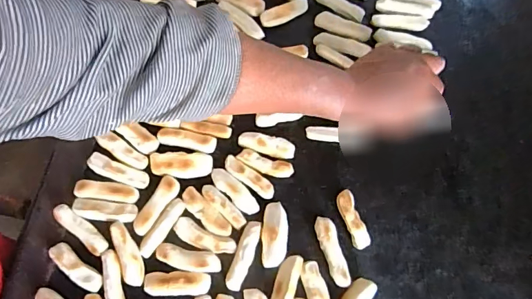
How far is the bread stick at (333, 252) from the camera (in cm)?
44.0
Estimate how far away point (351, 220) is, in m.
0.444
